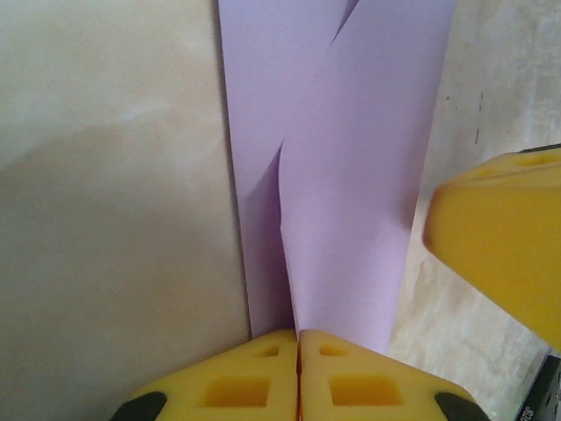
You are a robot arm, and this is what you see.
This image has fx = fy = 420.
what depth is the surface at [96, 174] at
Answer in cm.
Approx. 6.2 cm.

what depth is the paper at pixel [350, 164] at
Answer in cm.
Approx. 9.8 cm.

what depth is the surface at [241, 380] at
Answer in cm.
Approx. 7.3 cm.

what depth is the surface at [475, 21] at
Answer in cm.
Approx. 14.8 cm.

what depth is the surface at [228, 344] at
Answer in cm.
Approx. 8.6 cm.

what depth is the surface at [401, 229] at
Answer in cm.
Approx. 11.4 cm.

